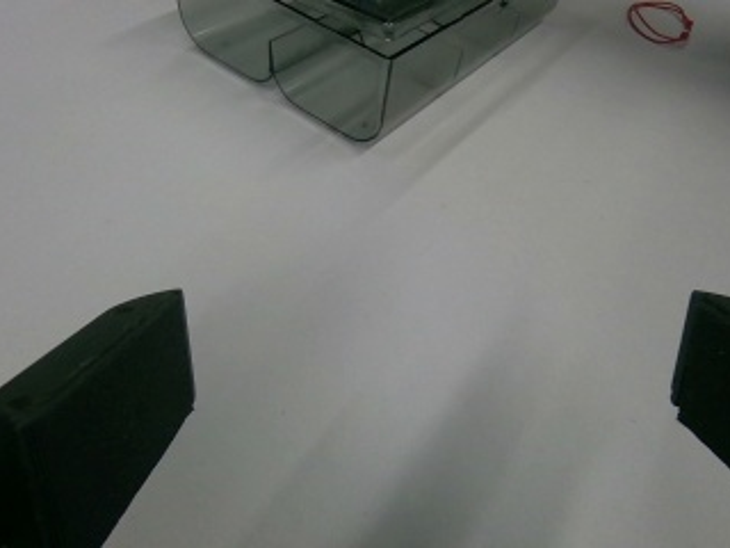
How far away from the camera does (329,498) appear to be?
0.134 metres

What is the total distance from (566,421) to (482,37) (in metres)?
0.199

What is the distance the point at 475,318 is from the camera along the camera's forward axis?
0.173 meters

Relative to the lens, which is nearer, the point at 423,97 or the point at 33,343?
the point at 33,343

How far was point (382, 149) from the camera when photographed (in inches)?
8.76

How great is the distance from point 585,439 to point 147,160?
0.191 meters

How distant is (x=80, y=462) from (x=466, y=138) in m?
0.212

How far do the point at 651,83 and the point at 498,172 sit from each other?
0.482 ft

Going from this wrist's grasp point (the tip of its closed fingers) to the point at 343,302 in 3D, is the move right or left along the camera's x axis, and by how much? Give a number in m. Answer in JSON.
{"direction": "left", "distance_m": 0.023}

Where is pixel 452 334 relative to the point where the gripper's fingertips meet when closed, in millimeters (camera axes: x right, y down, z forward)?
(15, 14, 56)

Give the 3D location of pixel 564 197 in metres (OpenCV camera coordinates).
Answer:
(0.090, -0.034, 0.217)

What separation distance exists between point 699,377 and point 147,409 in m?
0.090

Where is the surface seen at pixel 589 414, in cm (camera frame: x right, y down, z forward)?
(7.3, 4.5, 15.6)

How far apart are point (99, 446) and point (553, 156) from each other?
0.225 m

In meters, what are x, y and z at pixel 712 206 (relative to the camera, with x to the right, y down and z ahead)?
(0.165, -0.032, 0.225)

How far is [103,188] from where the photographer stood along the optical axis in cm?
19.1

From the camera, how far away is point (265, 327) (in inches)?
6.41

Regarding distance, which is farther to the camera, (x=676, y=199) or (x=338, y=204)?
(x=676, y=199)

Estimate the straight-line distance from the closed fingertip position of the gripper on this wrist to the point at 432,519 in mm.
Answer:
64

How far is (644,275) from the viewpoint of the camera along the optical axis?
0.194 m

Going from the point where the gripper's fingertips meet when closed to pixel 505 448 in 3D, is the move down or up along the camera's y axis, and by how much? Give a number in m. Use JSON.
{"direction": "down", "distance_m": 0.046}

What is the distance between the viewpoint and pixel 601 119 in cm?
25.9

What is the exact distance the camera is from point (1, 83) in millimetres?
221

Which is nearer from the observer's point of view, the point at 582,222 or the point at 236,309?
the point at 236,309

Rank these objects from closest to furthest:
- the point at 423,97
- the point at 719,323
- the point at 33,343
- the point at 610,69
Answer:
the point at 719,323 < the point at 33,343 < the point at 423,97 < the point at 610,69

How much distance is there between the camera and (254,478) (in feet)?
0.443

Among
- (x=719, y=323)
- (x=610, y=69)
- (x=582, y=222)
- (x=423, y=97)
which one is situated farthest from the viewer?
(x=610, y=69)
